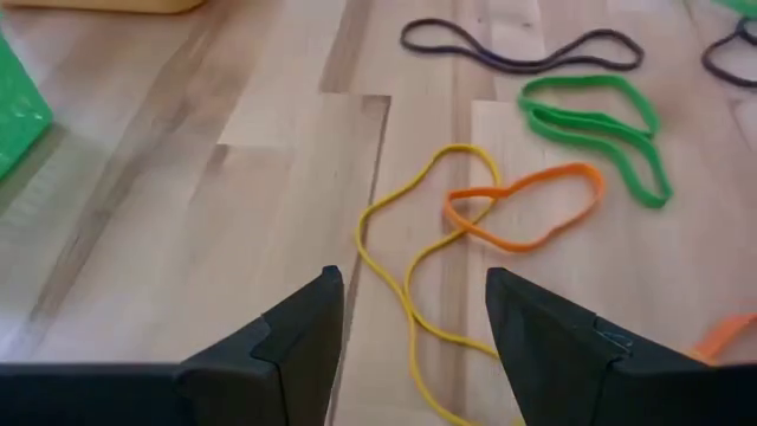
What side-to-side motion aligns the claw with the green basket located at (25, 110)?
left by 19.3 centimeters

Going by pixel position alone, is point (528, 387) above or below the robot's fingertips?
below

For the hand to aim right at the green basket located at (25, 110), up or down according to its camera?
up

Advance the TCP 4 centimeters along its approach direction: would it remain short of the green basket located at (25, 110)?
yes

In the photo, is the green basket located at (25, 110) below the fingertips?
no

